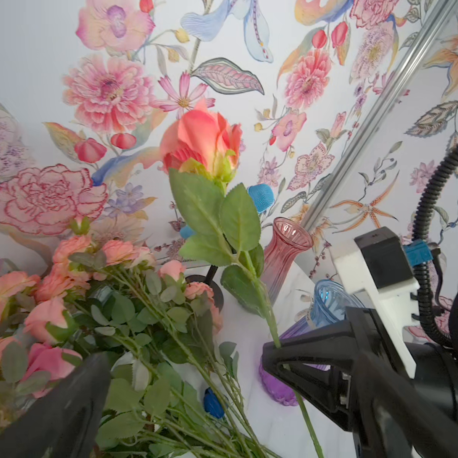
Tell me whether the jaws would still fall short of the pink vase once pushed 200 millimeters along their axis. Yes or no?
Yes.
does the gripper need to shift right to line up with the pink vase
Yes or no?
Yes.
